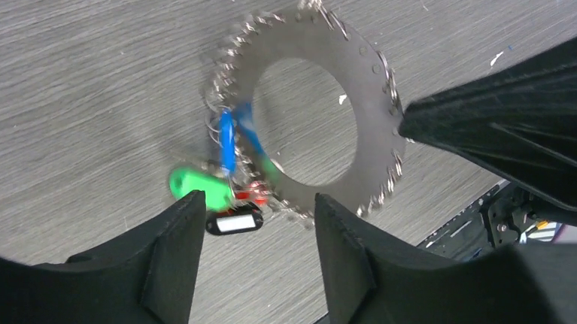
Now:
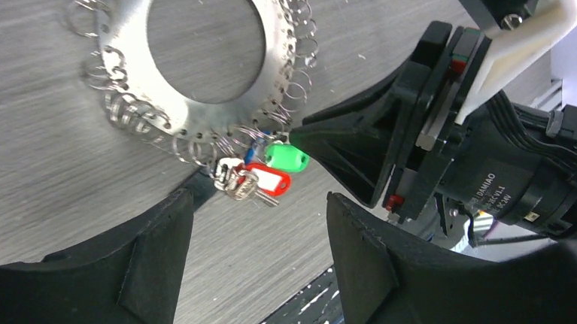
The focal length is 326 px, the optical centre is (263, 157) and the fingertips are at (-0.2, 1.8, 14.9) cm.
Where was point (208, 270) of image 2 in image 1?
[262, 281]
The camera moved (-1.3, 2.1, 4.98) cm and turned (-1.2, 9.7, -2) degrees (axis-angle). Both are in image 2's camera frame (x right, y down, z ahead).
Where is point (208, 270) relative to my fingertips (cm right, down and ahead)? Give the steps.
In image 1: (262, 281)
Lens distortion: small
Without the rotation = (262, 281) rotated by (1.2, -9.7, 2) degrees = (202, 274)
Parallax in x = 202 - 208 = -6 px, too small to triangulate
Depth ~ 24.4 cm
Right of the camera = (x - centre x) * depth / focal length = (208 - 263) * 24.4 / 326 = -4.1 cm
Down from the camera = (y - centre y) * depth / focal length = (270 - 157) * 24.4 / 326 = 8.5 cm
Offset = (right, down, depth) - fingertips = (-4.1, 8.5, 24.4) - (-0.2, 1.8, 14.9) = (-3.9, 6.7, 9.5) cm
Between the fingers? no
